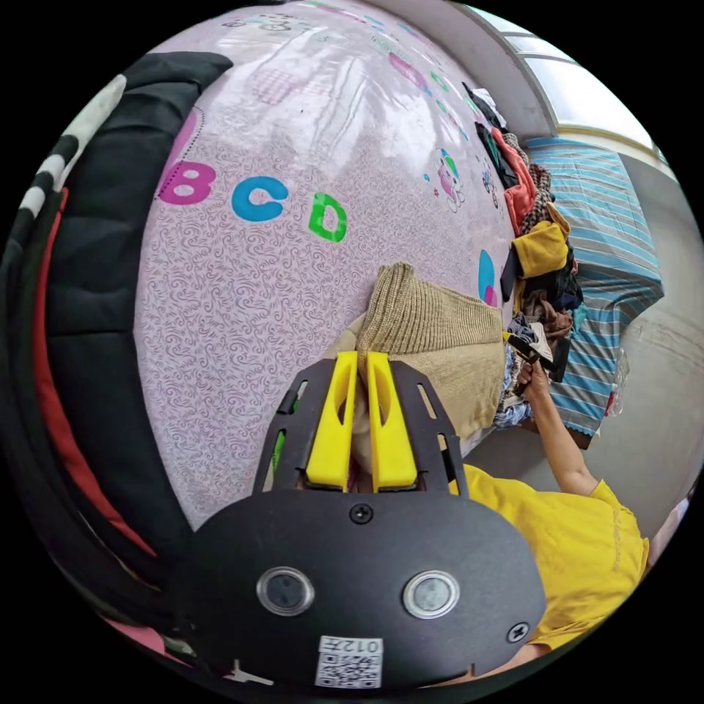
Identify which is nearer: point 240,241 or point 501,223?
point 240,241

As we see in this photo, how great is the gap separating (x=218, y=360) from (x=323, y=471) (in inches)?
4.24

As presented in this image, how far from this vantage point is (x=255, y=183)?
4.31 inches

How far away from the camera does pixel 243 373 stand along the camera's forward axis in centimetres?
13.1

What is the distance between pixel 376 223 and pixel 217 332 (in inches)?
7.02

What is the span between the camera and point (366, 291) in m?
0.195

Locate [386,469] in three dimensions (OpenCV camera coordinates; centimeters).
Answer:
(1.1, 3.8, 6.4)

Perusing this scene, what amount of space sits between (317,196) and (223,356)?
0.144 meters

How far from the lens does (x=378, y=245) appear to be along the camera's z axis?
192 millimetres

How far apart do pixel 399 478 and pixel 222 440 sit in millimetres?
135

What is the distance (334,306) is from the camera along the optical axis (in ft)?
0.565

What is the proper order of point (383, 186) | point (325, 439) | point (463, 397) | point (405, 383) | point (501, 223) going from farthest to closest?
point (501, 223) → point (463, 397) → point (383, 186) → point (405, 383) → point (325, 439)

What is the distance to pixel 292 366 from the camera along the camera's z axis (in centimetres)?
15.5

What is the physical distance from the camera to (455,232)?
0.289m

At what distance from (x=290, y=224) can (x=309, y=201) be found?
0.093 feet

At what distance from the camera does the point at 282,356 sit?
14.7cm

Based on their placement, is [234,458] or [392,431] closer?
[392,431]

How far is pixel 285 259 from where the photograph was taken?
133 millimetres

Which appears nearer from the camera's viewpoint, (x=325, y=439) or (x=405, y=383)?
(x=325, y=439)

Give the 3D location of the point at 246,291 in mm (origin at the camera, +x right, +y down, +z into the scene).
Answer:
(-73, -45, 124)

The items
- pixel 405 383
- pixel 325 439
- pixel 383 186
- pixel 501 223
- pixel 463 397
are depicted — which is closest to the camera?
pixel 325 439

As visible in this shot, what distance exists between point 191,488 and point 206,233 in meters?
0.204

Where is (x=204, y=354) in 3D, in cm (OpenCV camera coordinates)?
(-10.1, -0.3, 11.8)
